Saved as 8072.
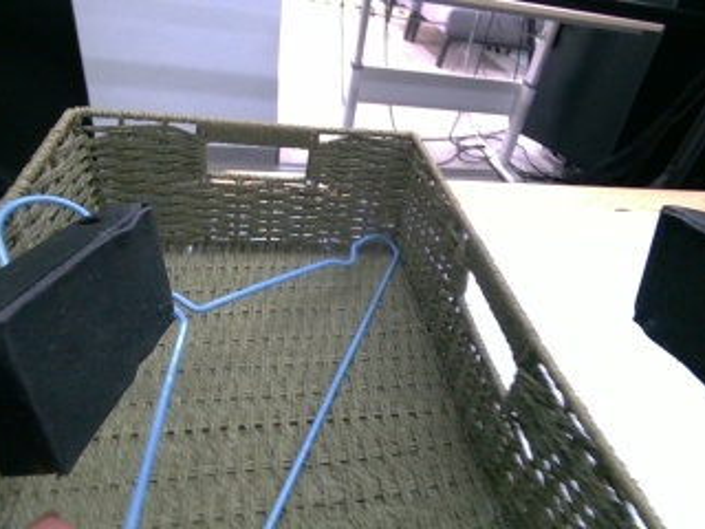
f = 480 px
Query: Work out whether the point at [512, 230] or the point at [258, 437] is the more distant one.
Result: the point at [512, 230]
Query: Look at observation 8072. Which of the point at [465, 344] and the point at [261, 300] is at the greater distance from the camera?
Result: the point at [261, 300]
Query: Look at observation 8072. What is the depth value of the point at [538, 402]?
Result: about 0.214 m
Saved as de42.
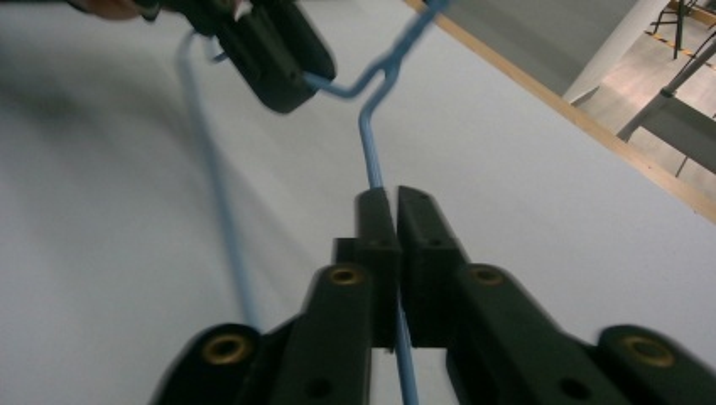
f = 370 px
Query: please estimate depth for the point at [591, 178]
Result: about 0.333 m
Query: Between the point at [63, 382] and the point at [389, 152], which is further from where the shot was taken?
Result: the point at [389, 152]
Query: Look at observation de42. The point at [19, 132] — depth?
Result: about 0.202 m
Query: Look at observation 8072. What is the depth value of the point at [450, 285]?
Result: about 0.324 m
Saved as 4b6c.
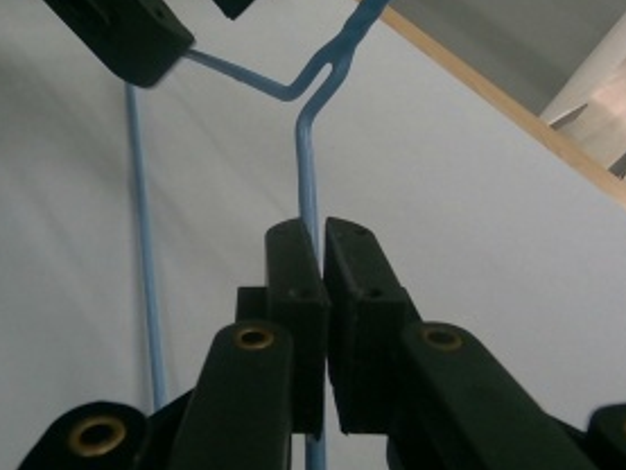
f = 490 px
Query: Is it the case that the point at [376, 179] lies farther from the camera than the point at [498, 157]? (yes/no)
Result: no
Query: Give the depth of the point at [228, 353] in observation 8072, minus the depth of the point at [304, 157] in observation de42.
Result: 0.082 m
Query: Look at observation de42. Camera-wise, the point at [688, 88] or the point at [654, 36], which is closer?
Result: the point at [688, 88]
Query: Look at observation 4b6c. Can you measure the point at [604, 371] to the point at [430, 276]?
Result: about 0.103 m
